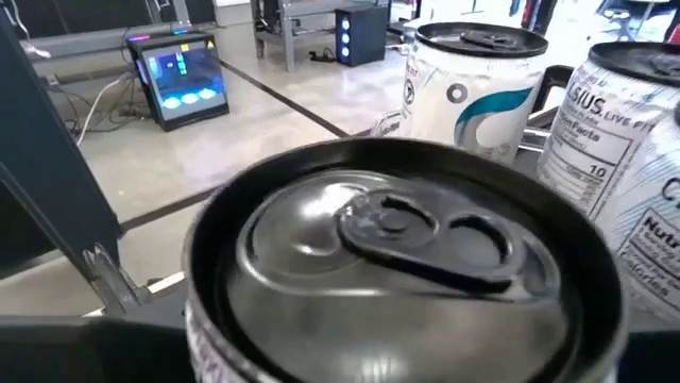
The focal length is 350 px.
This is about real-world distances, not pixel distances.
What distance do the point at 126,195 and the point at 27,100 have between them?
0.785 m

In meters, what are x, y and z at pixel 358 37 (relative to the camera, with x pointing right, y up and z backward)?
(0.145, 1.504, -3.287)

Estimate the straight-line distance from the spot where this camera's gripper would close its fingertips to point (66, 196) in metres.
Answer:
1.193

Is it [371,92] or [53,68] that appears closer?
[53,68]

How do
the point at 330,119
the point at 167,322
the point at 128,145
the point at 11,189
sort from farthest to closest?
the point at 330,119 > the point at 128,145 > the point at 11,189 > the point at 167,322

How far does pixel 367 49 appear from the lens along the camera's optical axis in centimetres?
341.3

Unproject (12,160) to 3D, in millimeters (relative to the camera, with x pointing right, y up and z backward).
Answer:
(-740, 78, -762)

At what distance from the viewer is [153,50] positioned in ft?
6.652

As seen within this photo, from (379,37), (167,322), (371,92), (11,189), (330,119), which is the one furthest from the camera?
(379,37)

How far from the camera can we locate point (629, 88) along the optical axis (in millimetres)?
141

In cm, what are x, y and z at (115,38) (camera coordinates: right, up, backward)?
(-137.9, 94.3, -205.9)

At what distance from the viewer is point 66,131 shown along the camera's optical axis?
1.173 meters

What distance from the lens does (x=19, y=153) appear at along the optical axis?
804 millimetres

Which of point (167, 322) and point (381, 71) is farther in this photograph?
point (381, 71)

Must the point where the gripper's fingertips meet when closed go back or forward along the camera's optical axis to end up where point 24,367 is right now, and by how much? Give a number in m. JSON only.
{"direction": "back", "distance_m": 0.074}

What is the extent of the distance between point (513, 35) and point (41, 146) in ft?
3.944

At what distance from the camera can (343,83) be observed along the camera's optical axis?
303.9 centimetres

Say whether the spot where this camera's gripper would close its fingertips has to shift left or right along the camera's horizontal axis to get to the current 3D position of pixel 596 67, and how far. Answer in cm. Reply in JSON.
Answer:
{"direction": "right", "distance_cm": 9.9}

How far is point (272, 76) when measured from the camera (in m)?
3.168

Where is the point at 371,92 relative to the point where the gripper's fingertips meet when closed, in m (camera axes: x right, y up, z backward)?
(0.222, 0.877, -2.762)

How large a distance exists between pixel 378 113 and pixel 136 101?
1683 millimetres

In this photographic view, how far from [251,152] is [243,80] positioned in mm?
1273

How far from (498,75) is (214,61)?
2477mm

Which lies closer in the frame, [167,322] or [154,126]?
[167,322]

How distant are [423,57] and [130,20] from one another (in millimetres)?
2694

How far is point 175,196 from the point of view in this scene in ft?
5.462

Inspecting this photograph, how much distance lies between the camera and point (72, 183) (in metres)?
1.068
